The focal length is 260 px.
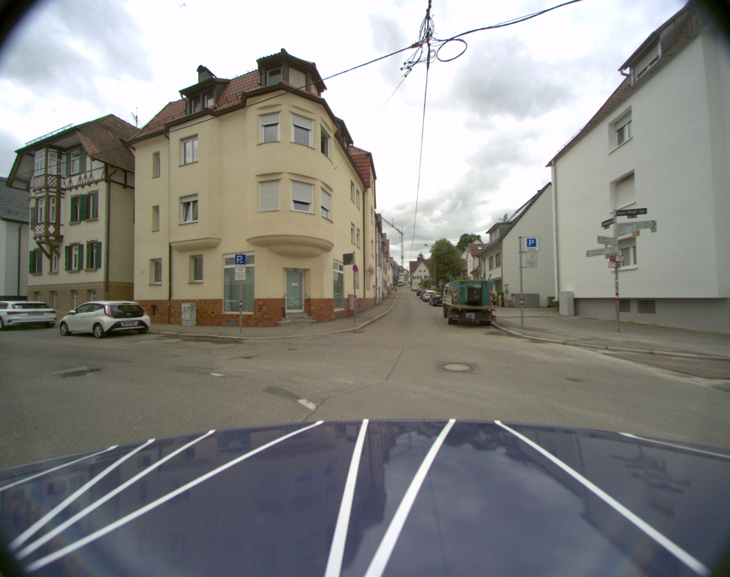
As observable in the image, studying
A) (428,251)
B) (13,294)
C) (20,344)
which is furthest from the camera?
(428,251)

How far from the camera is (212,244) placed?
40.9ft

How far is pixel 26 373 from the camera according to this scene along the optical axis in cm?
581

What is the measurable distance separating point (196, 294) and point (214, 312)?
57.0 inches

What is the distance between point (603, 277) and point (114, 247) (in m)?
27.8

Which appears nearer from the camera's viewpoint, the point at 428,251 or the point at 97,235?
the point at 97,235

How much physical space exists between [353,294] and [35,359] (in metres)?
13.6

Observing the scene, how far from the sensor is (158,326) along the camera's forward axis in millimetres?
13914

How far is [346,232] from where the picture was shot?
54.0 feet

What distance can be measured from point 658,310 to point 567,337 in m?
4.01

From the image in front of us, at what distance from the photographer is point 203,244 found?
12.5 metres

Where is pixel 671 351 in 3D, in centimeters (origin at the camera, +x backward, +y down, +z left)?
(-696, 163, -828)

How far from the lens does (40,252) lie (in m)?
18.4

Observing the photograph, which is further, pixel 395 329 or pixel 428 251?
pixel 428 251

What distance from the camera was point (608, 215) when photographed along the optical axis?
1199 centimetres

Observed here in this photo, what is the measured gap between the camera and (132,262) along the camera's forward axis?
17272 mm

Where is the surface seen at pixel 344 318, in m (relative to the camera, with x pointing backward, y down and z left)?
(-15.76, 1.66, 1.34)

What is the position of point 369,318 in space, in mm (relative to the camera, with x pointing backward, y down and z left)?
(-16298, 1714, -202)

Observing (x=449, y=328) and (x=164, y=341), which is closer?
(x=164, y=341)

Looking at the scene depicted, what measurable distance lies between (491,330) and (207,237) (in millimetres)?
14293

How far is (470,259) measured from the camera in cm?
3910

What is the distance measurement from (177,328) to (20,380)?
806cm

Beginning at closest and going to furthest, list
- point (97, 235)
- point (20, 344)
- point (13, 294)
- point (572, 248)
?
point (20, 344) → point (572, 248) → point (97, 235) → point (13, 294)
